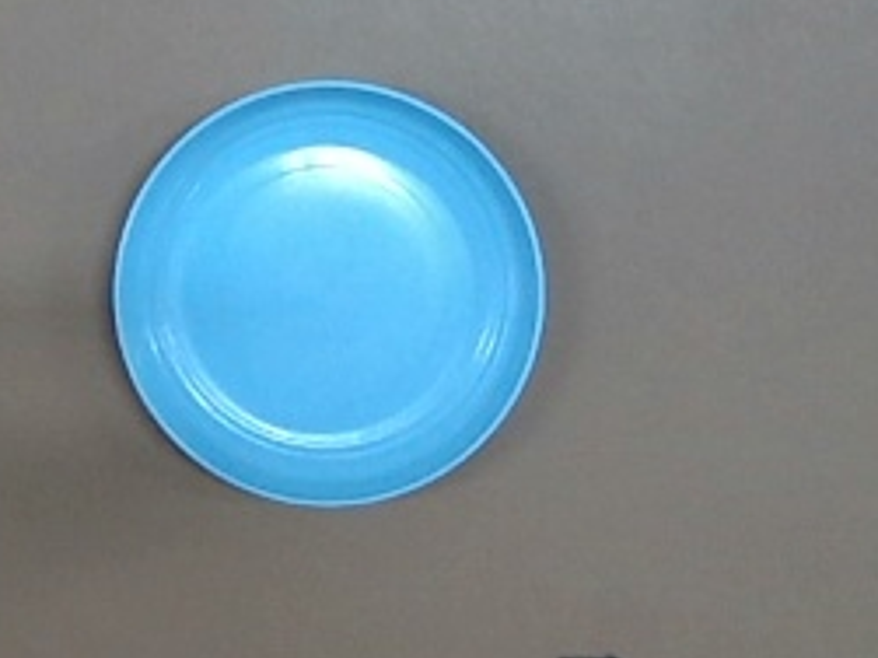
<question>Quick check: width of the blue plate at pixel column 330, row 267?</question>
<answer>19.6 centimetres</answer>
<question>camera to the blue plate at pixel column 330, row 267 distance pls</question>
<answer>63.9 centimetres</answer>
